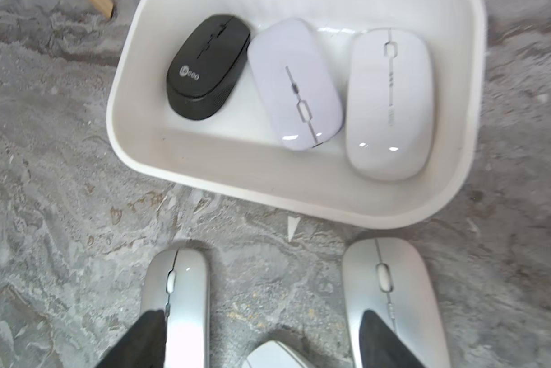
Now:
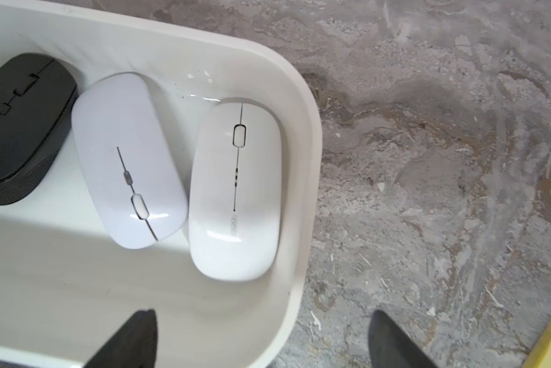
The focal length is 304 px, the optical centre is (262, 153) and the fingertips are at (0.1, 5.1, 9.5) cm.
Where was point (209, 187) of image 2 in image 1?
[364, 93]
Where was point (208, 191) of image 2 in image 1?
[364, 96]
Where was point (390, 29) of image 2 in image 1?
out of view
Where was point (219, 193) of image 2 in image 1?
[374, 95]
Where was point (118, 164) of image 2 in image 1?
[287, 79]
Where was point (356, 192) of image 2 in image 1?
[513, 105]
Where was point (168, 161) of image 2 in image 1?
[326, 77]
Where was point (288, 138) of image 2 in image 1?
[435, 52]
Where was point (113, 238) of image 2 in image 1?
[281, 142]
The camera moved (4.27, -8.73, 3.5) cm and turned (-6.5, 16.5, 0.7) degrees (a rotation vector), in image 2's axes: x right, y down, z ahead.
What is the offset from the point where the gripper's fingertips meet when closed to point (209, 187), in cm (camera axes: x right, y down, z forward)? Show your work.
Same point in image 1: (364, 93)
Lens distortion: small
Corrected for the turn = (364, 93) rotated by (6.5, -16.5, -0.7) degrees = (273, 59)
Shift in y = 59 - 187 = -128 px
Pixels from centre = 59 - 153 = -94 px
Depth = (focal length * move down - pixels from centre * move ahead) / shift = (304 * (-8.73) - (-94) * 3.5) / (-128) = (-2653.92 - (-329)) / (-128) = -2324.92 / (-128) = 18.2 cm
Right of the camera = (x - centre x) * depth / focal length = (209 - 262) * 18.2 / 304 = -3.2 cm
Down from the camera = (y - centre y) * depth / focal length = (187 - 153) * 18.2 / 304 = 2.0 cm
From the fingertips = (right, down, depth) - fingertips = (-3.2, 2.0, 18.2) - (0.1, 5.1, 9.5) = (-3.3, -3.1, 8.7) cm
Would closing now pinch that exact spot? no
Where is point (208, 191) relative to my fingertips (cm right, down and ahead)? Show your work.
Same point in image 1: (364, 96)
Lens distortion: small
Corrected for the turn = (364, 96) rotated by (6.5, -16.5, -0.7) degrees = (273, 62)
Shift in y = 62 - 191 = -129 px
Pixels from centre = 62 - 153 = -91 px
Depth = (focal length * move down - pixels from centre * move ahead) / shift = (304 * (-8.73) - (-91) * 3.5) / (-129) = (-2653.92 - (-318.5)) / (-129) = -2335.42 / (-129) = 18.1 cm
Right of the camera: about -3.2 cm
Down from the camera: about 2.1 cm
From the fingertips = (right, down, depth) - fingertips = (-3.2, 2.1, 18.1) - (0.1, 5.1, 9.5) = (-3.3, -3.0, 8.6) cm
Would closing now pinch that exact spot? no
